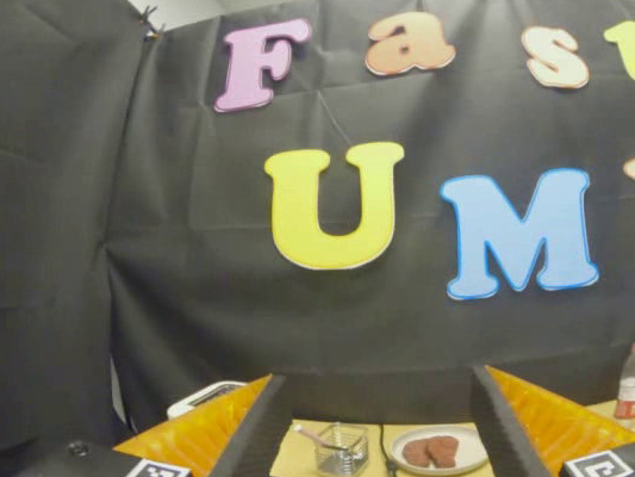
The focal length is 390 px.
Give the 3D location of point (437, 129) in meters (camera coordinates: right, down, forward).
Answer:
(0.299, -0.311, 0.886)

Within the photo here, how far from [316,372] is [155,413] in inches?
22.38

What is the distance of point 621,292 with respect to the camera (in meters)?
0.685

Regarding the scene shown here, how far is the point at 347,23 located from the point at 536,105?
0.654 metres

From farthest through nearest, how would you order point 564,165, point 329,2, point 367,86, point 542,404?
1. point 329,2
2. point 367,86
3. point 564,165
4. point 542,404

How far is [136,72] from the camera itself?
45.40 inches

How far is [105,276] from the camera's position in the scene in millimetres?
982

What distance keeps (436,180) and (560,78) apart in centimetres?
51.6

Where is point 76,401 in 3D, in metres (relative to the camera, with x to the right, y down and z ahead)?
(-0.642, 0.487, 0.764)

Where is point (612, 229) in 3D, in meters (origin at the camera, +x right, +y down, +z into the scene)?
(0.703, -0.010, 0.714)

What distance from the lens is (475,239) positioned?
2.681ft

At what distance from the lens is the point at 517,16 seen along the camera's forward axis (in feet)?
2.844

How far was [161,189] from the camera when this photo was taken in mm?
1040

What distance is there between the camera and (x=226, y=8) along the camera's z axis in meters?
2.596

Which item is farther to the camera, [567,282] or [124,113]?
[124,113]

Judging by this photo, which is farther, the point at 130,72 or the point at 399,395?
the point at 130,72

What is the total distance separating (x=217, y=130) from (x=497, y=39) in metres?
0.881

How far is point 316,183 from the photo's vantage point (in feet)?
3.073

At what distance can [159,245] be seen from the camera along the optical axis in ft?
3.309

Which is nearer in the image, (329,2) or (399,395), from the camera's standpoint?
(399,395)

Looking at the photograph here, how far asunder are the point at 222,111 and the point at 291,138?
26.2cm

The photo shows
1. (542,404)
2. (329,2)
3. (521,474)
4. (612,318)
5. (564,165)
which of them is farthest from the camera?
(329,2)

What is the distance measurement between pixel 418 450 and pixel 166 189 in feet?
3.236
